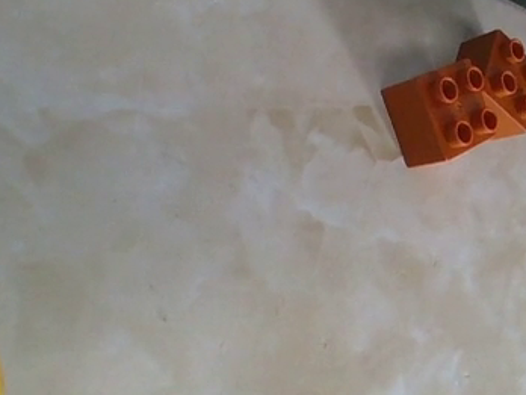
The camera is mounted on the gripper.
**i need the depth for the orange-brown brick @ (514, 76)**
0.230 metres

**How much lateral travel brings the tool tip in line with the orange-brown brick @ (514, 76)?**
Right by 0.085 metres

